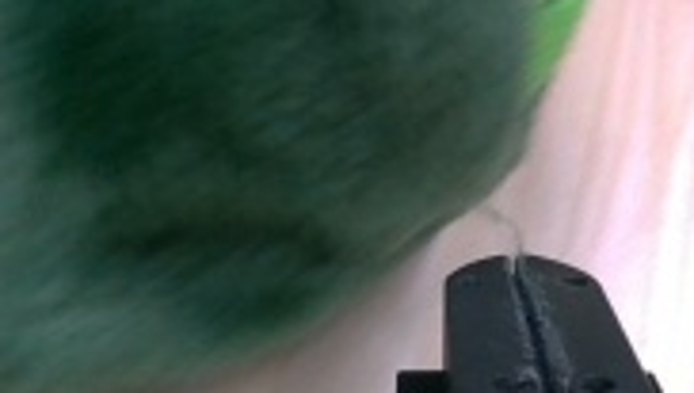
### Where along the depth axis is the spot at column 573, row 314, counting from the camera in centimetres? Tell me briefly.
About 9.0 cm.

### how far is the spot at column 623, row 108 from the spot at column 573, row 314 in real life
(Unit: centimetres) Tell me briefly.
Around 9.4 cm, point to point.

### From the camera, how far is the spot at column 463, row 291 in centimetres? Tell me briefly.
About 9.7 cm.

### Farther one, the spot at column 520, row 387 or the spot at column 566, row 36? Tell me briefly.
Looks like the spot at column 566, row 36.

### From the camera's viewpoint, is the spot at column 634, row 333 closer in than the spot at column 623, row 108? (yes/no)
yes

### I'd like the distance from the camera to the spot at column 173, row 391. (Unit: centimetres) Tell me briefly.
Close to 13.4 cm.

